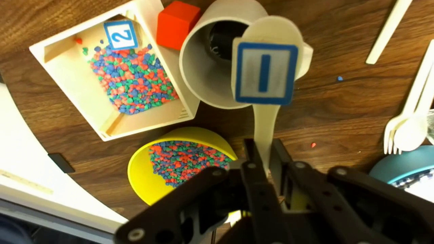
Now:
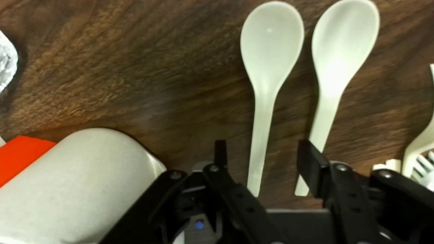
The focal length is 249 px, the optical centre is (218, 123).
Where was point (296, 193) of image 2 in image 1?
[368, 60]
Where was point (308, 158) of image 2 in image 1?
on the gripper
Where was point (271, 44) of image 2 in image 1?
out of view
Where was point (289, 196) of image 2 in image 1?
[361, 63]
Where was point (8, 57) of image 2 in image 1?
out of view
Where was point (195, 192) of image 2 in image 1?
on the gripper
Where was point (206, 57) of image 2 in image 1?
out of view
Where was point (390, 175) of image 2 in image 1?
on the gripper
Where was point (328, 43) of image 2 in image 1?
out of view
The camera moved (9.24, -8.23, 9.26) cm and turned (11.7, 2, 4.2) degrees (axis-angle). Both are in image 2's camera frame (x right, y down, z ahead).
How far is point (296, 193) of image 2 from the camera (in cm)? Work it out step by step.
Same point in image 1: (368, 60)
Lens distortion: small
With the camera's turn undone = (368, 60) rotated by (-11.7, -2, -4.2) degrees = (349, 103)
Disparity in y = 103 - 193 = -90 px
Pixels from centre = 103 - 123 = -20 px
Depth = (focal length · move down - pixels from centre · move ahead) / disparity = (249 · (-8.23) - (-20) · 9.26) / (-90) = (-2049.27 - (-185.2)) / (-90) = -1864.07 / (-90) = 20.7 cm
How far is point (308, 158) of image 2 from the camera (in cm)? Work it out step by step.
Same point in image 1: it moves with the camera, so can't triangulate
Depth by eye ≈ 14.9 cm
